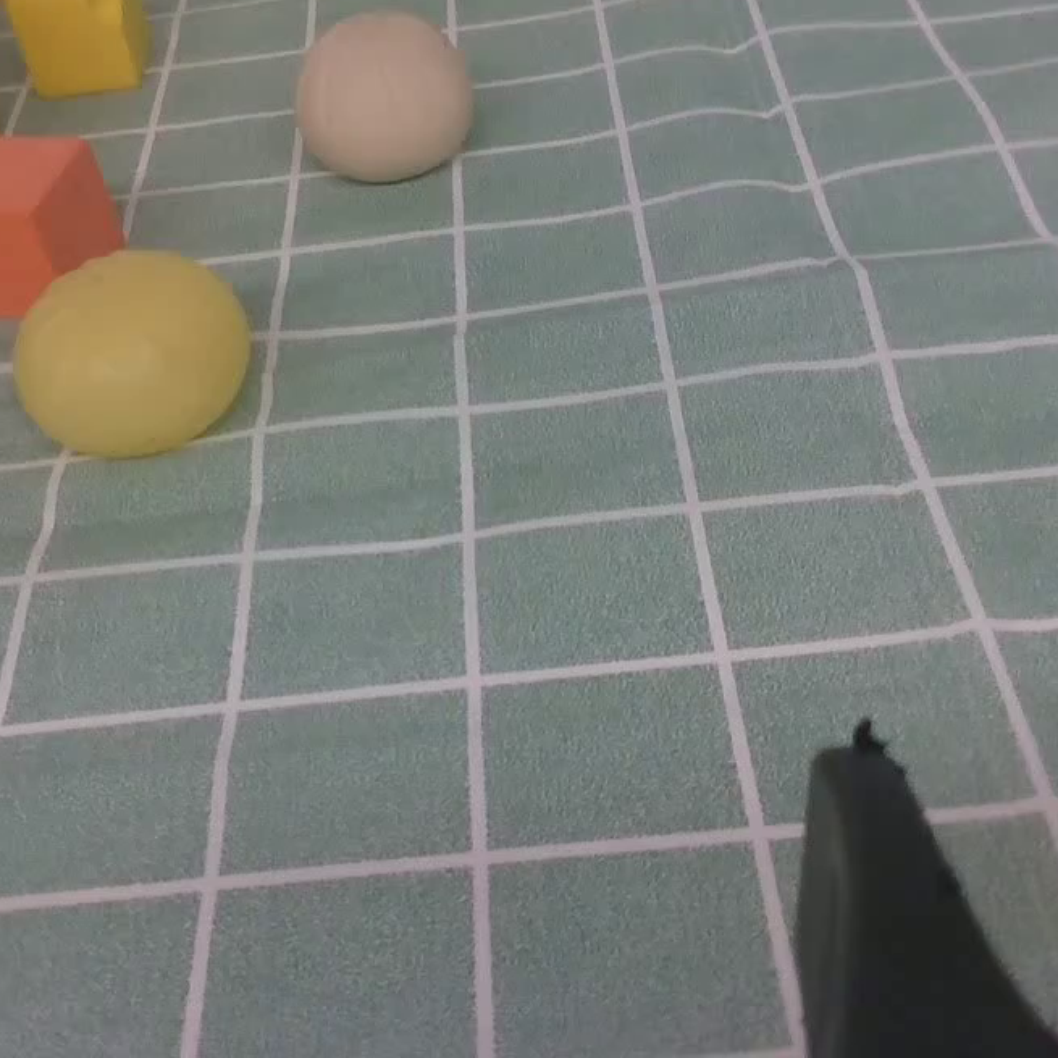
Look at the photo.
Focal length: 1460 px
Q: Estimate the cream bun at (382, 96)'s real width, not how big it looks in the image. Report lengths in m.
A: The physical width of the cream bun at (382, 96) comes out to 0.050 m.
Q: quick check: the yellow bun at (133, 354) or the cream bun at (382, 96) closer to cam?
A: Checking the yellow bun at (133, 354) against the cream bun at (382, 96), the one with less depth is the yellow bun.
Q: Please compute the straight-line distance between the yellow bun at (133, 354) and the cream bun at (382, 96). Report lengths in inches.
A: The segment joining the yellow bun at (133, 354) and the cream bun at (382, 96) has a length of 4.5 in.
